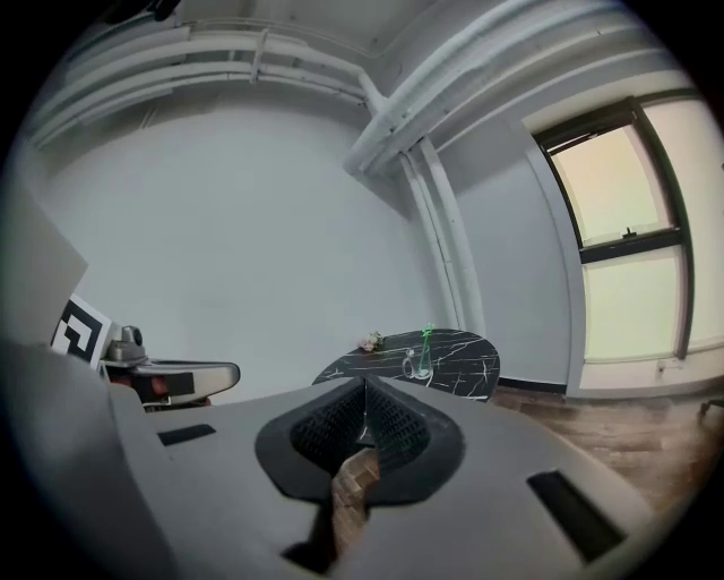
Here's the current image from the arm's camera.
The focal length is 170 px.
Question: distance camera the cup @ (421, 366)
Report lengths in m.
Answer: 0.579 meters

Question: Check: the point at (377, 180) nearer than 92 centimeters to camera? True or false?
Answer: false

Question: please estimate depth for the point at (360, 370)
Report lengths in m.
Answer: 0.782 meters

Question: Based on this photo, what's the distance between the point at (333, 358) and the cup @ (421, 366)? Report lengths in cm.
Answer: 61.1 centimeters

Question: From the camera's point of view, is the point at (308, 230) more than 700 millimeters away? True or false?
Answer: true

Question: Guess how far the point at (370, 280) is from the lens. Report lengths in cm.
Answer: 124.7 centimeters

